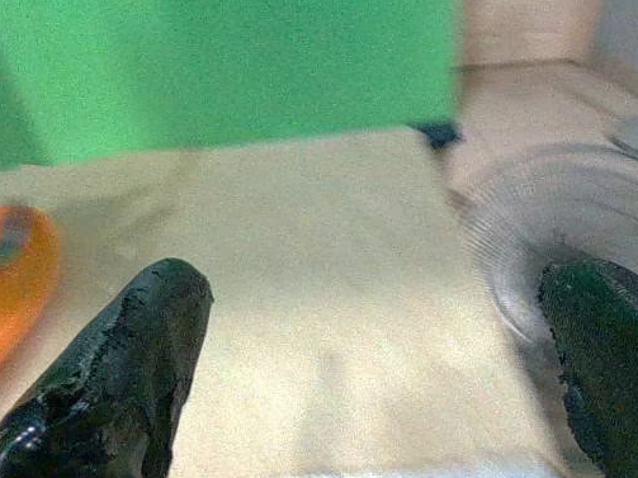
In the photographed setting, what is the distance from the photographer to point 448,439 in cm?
25.9

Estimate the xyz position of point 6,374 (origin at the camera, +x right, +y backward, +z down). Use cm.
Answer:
(-18.2, -30.8, 7.9)

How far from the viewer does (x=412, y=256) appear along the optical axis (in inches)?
15.19

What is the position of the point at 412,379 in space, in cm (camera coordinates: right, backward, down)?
(5.3, -29.0, 8.0)

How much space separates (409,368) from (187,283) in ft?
0.753

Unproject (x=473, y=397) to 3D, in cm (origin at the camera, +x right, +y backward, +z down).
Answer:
(8.4, -27.6, 8.6)

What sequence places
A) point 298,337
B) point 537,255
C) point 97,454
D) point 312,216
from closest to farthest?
1. point 97,454
2. point 298,337
3. point 312,216
4. point 537,255

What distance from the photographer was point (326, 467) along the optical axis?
0.831 feet

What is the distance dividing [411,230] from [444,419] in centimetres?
17.8

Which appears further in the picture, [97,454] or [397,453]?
[397,453]

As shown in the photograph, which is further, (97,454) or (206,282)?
(206,282)

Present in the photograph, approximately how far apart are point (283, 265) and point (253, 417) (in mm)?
135

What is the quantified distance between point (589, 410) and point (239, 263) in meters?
0.329

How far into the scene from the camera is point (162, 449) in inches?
2.94

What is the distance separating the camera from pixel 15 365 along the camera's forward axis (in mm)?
314

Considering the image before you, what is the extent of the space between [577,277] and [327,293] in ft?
0.906

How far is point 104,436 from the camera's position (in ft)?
0.207

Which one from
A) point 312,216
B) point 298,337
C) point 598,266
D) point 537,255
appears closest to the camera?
point 598,266

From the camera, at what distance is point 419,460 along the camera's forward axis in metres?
0.251

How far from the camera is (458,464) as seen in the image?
0.248m

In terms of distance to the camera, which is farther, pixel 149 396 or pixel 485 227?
pixel 485 227

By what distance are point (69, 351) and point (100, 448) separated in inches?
0.52

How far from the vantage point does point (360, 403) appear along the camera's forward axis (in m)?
0.281
